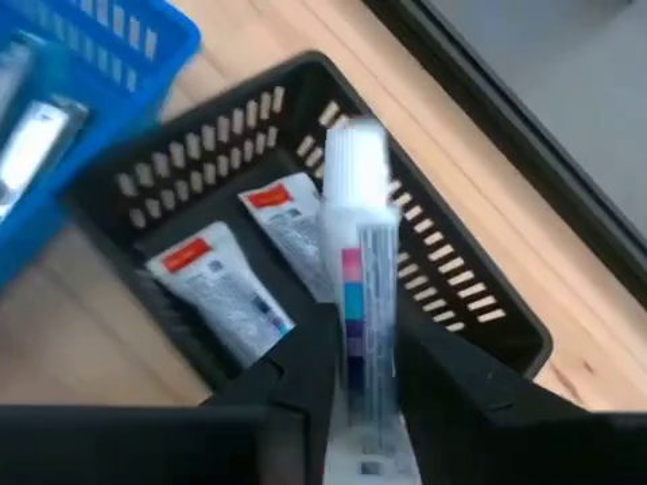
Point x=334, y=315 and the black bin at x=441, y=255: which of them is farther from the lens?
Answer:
black bin at x=441, y=255
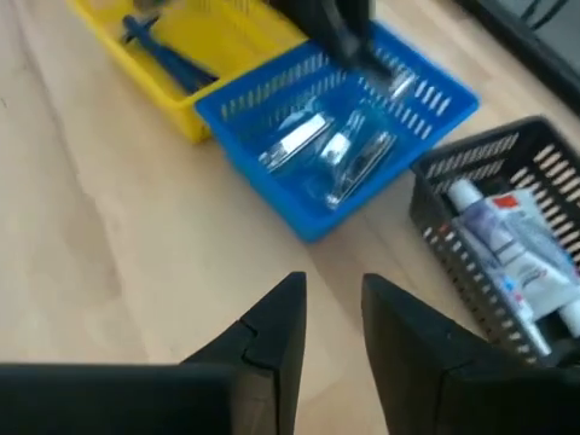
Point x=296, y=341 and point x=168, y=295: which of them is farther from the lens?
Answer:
point x=168, y=295
